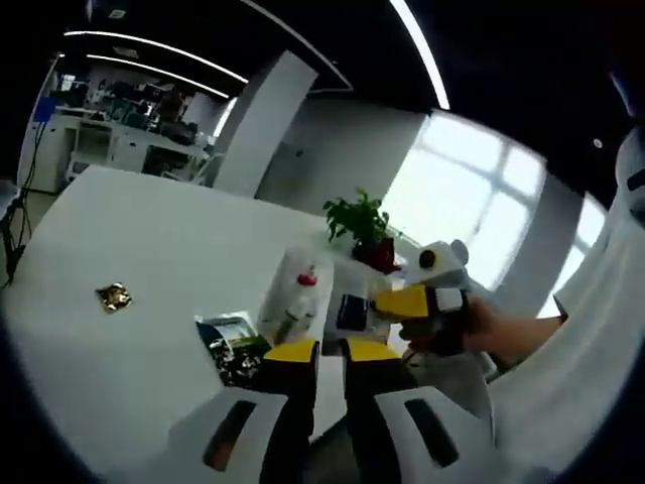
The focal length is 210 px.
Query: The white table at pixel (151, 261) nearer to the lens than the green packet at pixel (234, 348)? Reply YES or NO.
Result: NO
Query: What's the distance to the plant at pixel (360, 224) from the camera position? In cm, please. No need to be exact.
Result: Roughly 108 cm
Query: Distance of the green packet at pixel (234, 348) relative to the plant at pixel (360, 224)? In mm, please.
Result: Roughly 885 mm
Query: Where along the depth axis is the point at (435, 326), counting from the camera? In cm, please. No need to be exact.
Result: Roughly 18 cm
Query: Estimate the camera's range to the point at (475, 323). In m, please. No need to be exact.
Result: Roughly 0.20 m
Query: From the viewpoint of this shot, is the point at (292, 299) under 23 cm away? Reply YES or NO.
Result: NO
